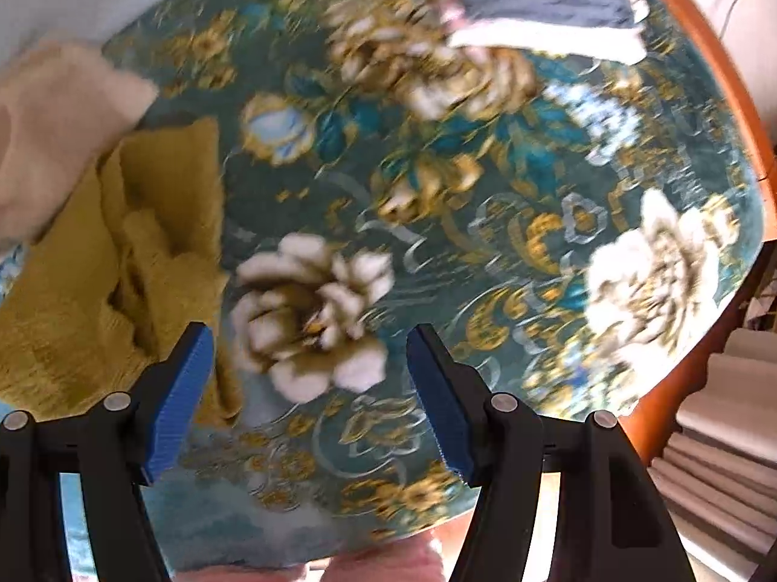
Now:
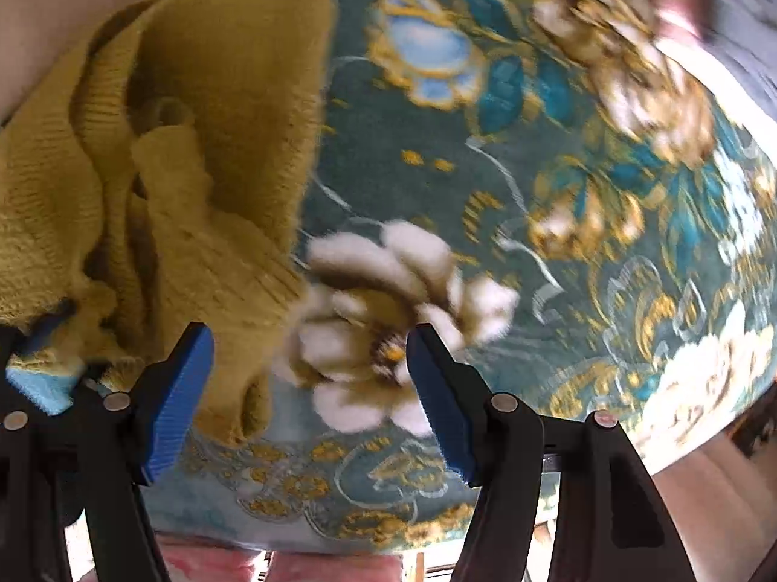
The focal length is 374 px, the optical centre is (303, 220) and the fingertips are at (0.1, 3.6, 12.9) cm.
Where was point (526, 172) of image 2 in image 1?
[362, 177]
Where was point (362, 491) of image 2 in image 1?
[344, 459]
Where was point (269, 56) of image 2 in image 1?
[184, 162]
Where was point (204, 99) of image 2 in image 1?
[155, 202]
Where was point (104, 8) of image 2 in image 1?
[89, 160]
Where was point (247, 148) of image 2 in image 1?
[181, 220]
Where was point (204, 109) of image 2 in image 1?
[156, 207]
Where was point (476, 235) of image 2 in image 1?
[338, 229]
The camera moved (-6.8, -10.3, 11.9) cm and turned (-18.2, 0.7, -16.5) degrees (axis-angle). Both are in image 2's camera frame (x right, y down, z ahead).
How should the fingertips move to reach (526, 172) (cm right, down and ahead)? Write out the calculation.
In image 1: (362, 177)
Lens distortion: too large to triangulate
Depth ≈ 21.1 cm
Right of the camera ≈ 14.6 cm
Down from the camera ≈ -3.1 cm
Offset = (right, down, depth) - fingertips = (14.6, -3.1, 21.1) - (0.1, 3.6, 12.9) = (14.5, -6.7, 8.2) cm
Between the fingers? no
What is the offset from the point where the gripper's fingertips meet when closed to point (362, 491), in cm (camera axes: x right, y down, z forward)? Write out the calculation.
In image 1: (344, 459)
Lens distortion: too large to triangulate
Depth ≈ 25.5 cm
Right of the camera ≈ 5.1 cm
Down from the camera ≈ 23.3 cm
Offset = (right, down, depth) - fingertips = (5.1, 23.3, 25.5) - (0.1, 3.6, 12.9) = (5.0, 19.7, 12.6) cm
Between the fingers? no
